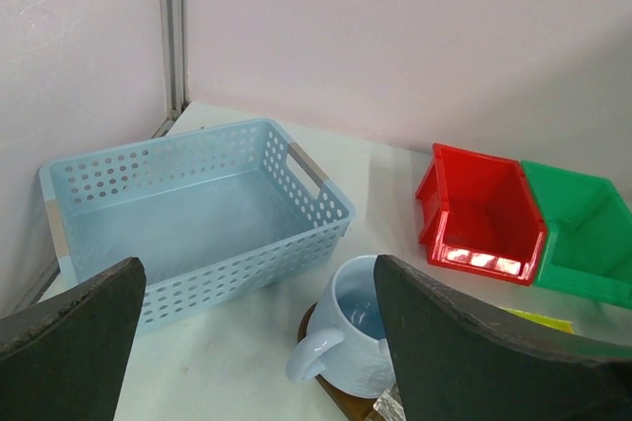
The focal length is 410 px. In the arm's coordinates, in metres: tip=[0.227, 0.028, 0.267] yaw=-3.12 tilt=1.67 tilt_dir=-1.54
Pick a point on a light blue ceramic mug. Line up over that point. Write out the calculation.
Light blue ceramic mug: at (341, 352)
Spot straight below the gripper: below the picture
Gap right in the picture ~ 0.080 m
Gap up in the picture ~ 0.065 m
Picture right, in the arm's axes = (cos(yaw), sin(yaw)) = (cos(-3.12), sin(-3.12)) = (-1.000, -0.022)
Picture up, in the arm's axes = (-sin(yaw), cos(yaw)) = (0.022, -1.000)
Move = gap right * picture right + gap up * picture up = 0.080 * (-1.000, -0.022) + 0.065 * (0.022, -1.000) = (-0.079, -0.067) m
New position = tip + move = (0.227, 0.028) + (-0.079, -0.067) = (0.148, -0.039) m
Distance to move = sqrt((-0.079)**2 + (-0.067)**2) = 0.104 m
Lined up to begin with (within 0.02 m)? 0.104 >= 0.02, so no
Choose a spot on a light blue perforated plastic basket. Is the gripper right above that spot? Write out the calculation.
Light blue perforated plastic basket: at (193, 201)
Spot straight below the gripper: below the picture
Gap right in the picture ~ -0.070 m
Gap up in the picture ~ 0.315 m
Picture right, in the arm's axes = (cos(yaw), sin(yaw)) = (cos(-3.12), sin(-3.12)) = (-1.000, -0.022)
Picture up, in the arm's axes = (-sin(yaw), cos(yaw)) = (0.022, -1.000)
Move = gap right * picture right + gap up * picture up = -0.070 * (-1.000, -0.022) + 0.315 * (0.022, -1.000) = (0.077, -0.313) m
New position = tip + move = (0.227, 0.028) + (0.077, -0.313) = (0.304, -0.285) m
Distance to move = sqrt(0.077**2 + (-0.313)**2) = 0.322 m
Lined up (within 0.02 m)? 0.322 >= 0.02, so no
